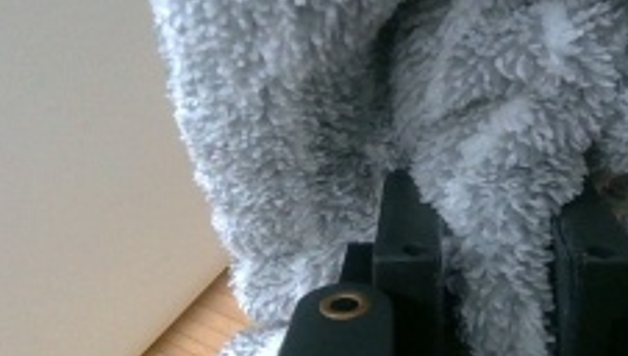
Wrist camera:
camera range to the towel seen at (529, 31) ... 7.6 cm.
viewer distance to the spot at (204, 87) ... 8.5 cm.
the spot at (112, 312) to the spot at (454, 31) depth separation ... 17.1 cm.
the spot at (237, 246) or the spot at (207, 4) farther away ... The spot at (237, 246).
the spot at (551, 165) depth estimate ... 8.0 cm.
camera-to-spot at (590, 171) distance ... 8.4 cm.
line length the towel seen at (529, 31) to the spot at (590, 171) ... 2.4 cm.
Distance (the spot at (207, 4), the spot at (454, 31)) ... 3.2 cm.
